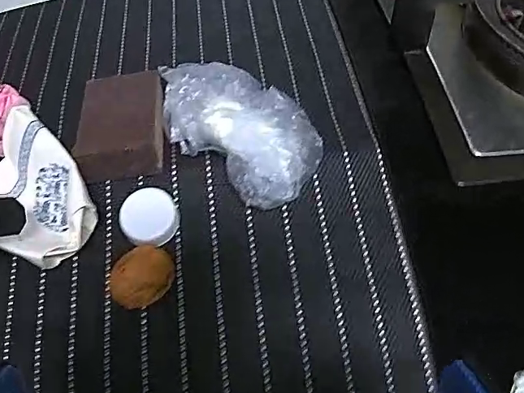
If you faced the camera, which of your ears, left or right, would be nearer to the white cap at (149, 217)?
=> right
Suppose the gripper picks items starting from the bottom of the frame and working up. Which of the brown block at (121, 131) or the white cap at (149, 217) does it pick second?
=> the brown block
